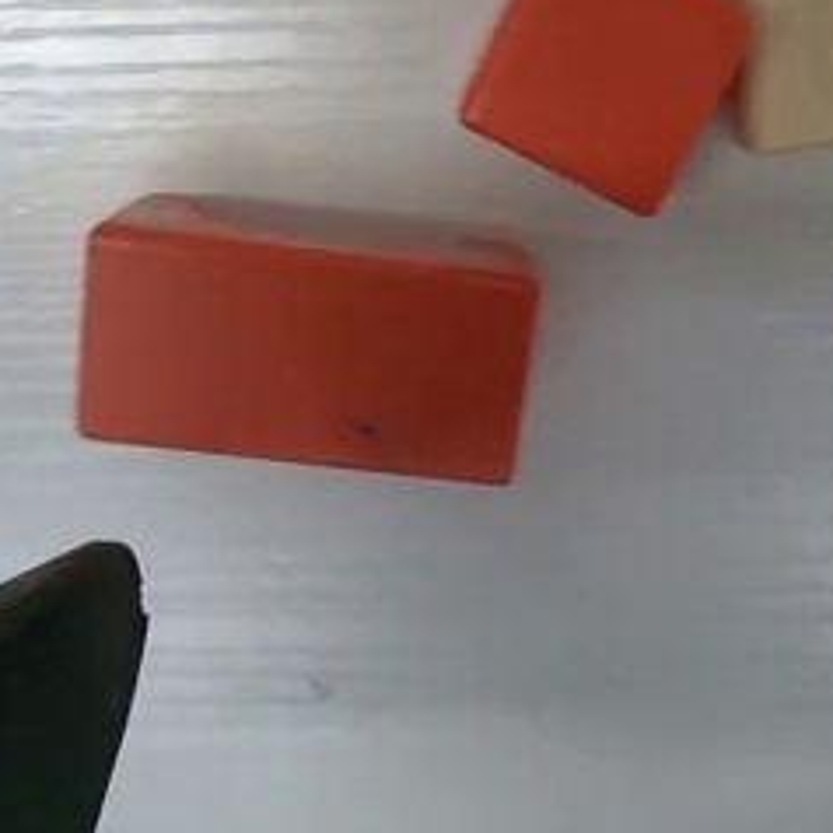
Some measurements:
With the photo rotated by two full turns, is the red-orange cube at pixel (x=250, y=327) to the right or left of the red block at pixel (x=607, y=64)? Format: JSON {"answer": "left"}
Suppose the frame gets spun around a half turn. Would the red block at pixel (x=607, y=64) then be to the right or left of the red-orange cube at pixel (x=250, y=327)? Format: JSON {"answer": "left"}
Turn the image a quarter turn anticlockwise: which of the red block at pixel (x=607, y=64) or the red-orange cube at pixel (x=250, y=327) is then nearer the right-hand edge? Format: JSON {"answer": "the red-orange cube"}
